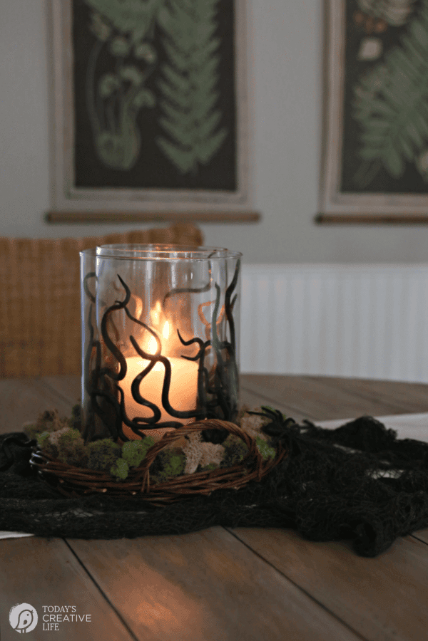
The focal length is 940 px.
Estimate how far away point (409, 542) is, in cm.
85.2
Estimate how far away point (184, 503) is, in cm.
88.1
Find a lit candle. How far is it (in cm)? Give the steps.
Location: (155, 389)
Opposite edges: (139, 437), (167, 323)
Apparent size = sqrt((167 - 139)^2 + (437 - 323)^2) = 117 px
Real size: about 11.4 cm
Distance from the camera = focal length * real size / apparent size = 940 * 11.4 / 117 = 91.6 cm
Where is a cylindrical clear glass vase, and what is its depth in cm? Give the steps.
Location: (158, 337)
Opposite edges: (139, 437), (175, 246)
Apparent size = sqrt((175 - 139)^2 + (437 - 246)^2) = 194 px
Real size: about 19.1 cm
Distance from the camera = focal length * real size / apparent size = 940 * 19.1 / 194 = 92.5 cm
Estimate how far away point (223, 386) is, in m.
0.940
